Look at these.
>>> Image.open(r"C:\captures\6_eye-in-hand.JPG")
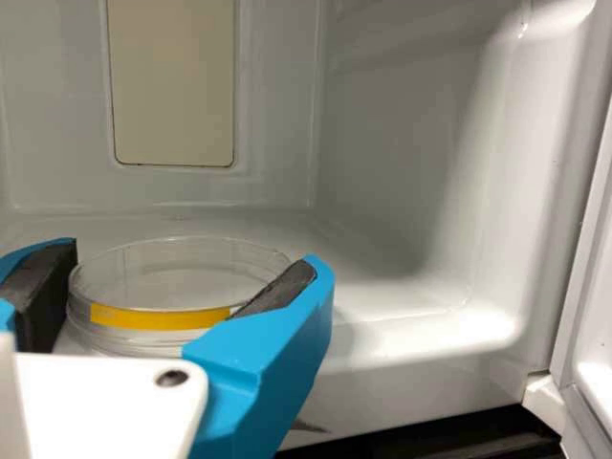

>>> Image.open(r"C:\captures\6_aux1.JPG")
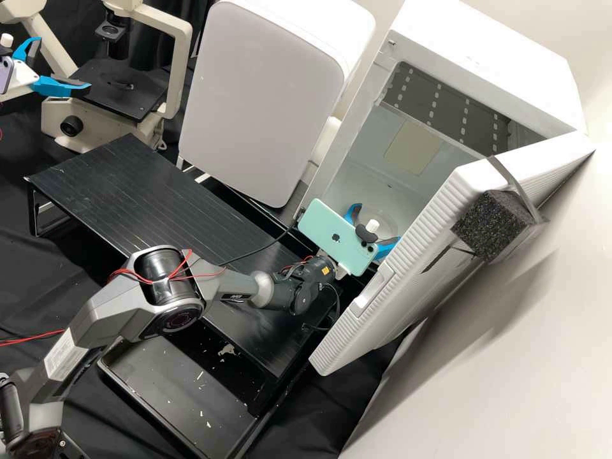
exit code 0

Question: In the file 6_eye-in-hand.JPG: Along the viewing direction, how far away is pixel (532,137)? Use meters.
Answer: About 0.131 meters.

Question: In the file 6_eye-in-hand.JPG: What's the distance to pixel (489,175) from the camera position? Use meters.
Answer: About 0.149 meters.

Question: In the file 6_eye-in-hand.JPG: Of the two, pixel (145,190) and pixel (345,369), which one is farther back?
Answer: Pixel (145,190).

